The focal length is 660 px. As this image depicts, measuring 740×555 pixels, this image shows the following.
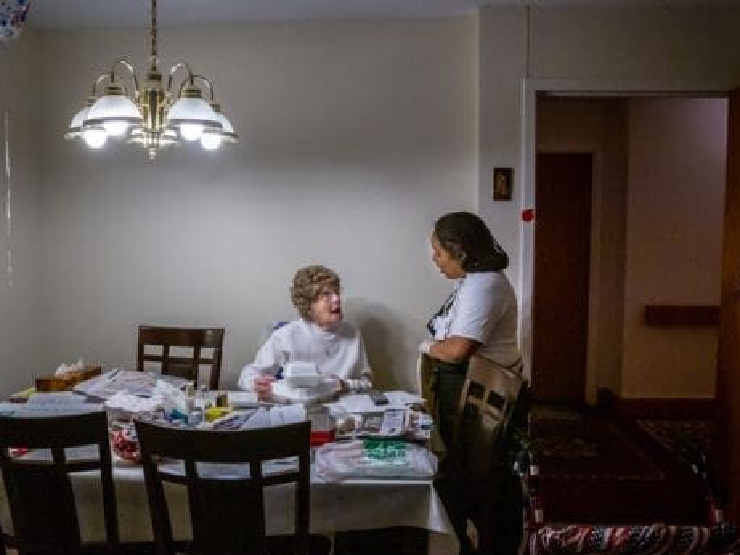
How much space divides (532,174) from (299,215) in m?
1.20

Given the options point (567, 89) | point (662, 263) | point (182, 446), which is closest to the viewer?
point (182, 446)

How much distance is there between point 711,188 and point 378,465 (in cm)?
395

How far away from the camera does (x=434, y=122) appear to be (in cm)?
338

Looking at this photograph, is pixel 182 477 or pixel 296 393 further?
pixel 296 393

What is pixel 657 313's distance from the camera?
15.3 feet

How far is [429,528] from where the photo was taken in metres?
1.70

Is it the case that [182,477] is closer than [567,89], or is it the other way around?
[182,477]

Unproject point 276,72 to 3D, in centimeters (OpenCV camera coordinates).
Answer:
(-49, -106, 343)

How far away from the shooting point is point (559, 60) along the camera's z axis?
3.21 metres

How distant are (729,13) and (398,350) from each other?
7.48ft

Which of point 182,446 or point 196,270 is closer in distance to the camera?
point 182,446

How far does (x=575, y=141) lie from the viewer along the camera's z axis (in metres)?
4.84

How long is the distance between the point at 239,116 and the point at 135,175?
2.15 feet

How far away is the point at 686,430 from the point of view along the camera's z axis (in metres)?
4.30

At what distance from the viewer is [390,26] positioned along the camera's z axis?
3369 mm

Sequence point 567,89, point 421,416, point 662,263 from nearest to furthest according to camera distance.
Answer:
point 421,416
point 567,89
point 662,263

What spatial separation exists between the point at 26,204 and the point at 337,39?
1.84 metres

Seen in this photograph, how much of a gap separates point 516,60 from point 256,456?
248 centimetres

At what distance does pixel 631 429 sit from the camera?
174 inches

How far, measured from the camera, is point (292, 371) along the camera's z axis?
2.42 meters

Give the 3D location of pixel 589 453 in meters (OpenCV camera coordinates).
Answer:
(1.29, 1.03, 3.88)

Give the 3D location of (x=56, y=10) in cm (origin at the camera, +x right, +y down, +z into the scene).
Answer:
(-152, -130, 317)
